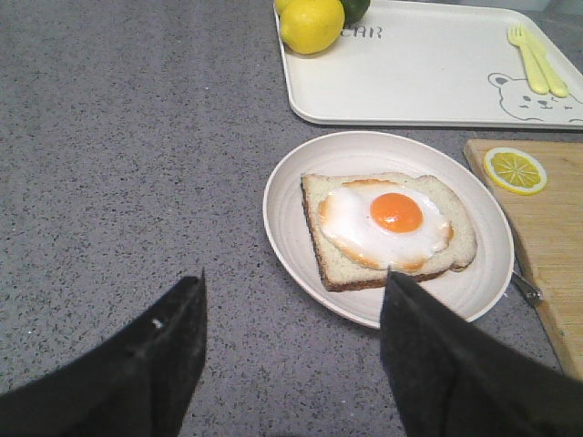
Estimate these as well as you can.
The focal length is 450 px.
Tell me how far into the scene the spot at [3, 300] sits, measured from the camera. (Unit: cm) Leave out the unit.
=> 29.8
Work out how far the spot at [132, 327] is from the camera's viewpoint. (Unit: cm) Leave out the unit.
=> 8.6
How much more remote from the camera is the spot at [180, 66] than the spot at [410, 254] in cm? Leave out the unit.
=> 15.8
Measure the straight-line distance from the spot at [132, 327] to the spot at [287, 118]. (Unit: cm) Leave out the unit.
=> 38.8
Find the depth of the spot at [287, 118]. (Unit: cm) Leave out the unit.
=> 45.9
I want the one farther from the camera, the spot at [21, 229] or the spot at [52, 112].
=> spot at [52, 112]
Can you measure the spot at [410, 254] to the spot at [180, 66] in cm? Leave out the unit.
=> 32.3
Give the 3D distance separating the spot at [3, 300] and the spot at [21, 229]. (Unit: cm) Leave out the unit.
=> 5.9
